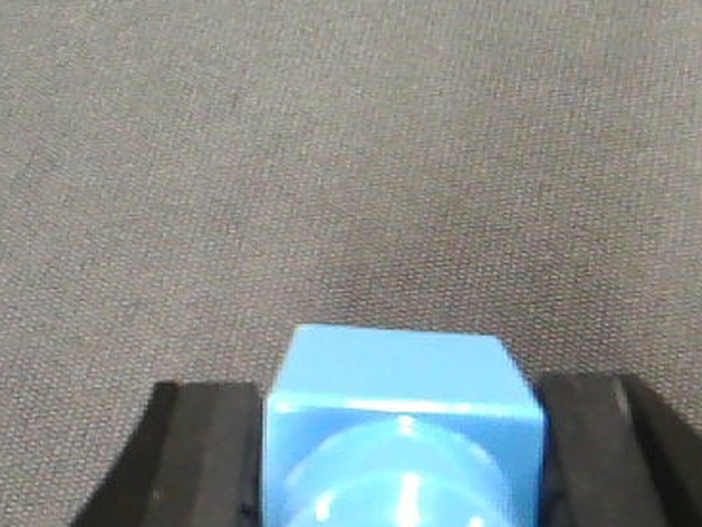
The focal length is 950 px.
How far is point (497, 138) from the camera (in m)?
0.296
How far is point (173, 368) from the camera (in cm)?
27.2
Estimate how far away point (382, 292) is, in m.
0.280
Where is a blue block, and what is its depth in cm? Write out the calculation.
Pixel: (403, 435)
Edge pixels: (264, 491), (538, 501)
Apparent size = sqrt((538 - 264)^2 + (501 - 491)^2) = 274 px
Real size: about 2.9 cm
Depth = focal length * real size / apparent size = 950 * 2.9 / 274 = 10.1 cm
